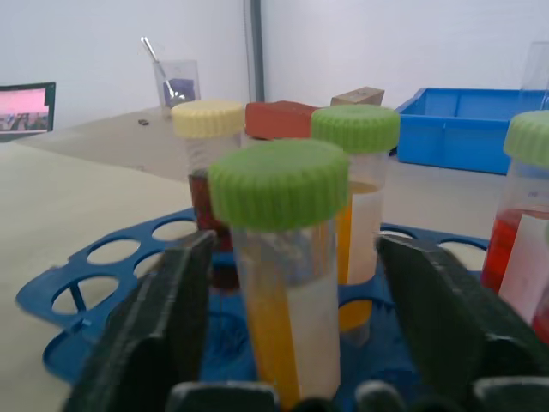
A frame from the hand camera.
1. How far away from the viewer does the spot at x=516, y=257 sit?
11.9 cm
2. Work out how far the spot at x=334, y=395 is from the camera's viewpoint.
11.1 cm
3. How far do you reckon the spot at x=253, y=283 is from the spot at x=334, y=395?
5.3 cm
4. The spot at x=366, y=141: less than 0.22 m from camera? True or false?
True
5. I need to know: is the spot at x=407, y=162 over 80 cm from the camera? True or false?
False
